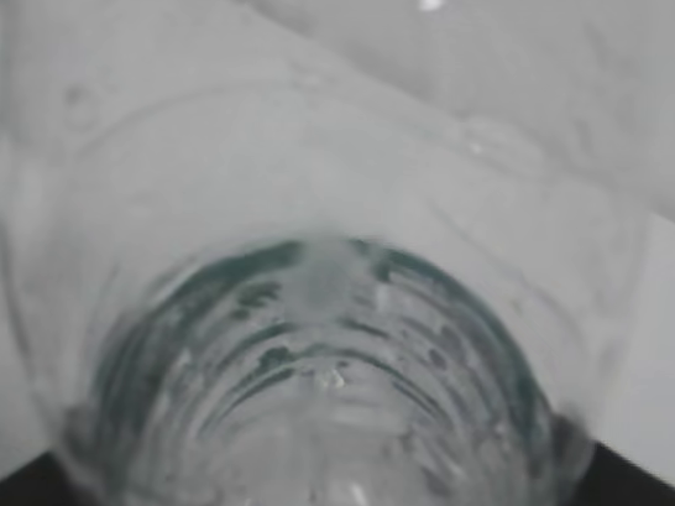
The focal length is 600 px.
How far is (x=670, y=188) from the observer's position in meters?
0.409

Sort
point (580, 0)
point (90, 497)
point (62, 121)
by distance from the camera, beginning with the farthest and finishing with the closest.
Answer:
point (580, 0) > point (62, 121) > point (90, 497)

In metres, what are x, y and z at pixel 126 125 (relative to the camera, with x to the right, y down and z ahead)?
(-0.108, -0.065, 0.308)

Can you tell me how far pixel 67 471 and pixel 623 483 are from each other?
0.068m

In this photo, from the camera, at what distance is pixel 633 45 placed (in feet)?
1.241

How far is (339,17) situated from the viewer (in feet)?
1.357

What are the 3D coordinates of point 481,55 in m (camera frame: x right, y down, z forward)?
(0.092, -0.127, 0.390)

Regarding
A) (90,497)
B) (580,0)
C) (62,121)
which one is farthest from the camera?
(580,0)

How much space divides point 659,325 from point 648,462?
9.0cm

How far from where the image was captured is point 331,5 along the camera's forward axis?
413 millimetres

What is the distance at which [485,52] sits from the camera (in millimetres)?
390

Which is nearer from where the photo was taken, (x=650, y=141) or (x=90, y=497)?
(x=90, y=497)

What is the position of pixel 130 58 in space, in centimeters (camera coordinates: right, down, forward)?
(-12.3, -11.5, 35.8)

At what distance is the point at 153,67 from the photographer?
1.161 feet

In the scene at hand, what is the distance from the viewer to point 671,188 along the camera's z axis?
1.339ft

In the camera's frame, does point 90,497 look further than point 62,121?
No

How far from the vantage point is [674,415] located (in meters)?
0.272

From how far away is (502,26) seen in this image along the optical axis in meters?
0.385

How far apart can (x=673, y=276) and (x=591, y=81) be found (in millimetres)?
129

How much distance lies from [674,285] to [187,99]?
28.9 centimetres

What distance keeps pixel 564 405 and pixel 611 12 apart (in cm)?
24.4

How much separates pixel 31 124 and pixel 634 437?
12.55 inches
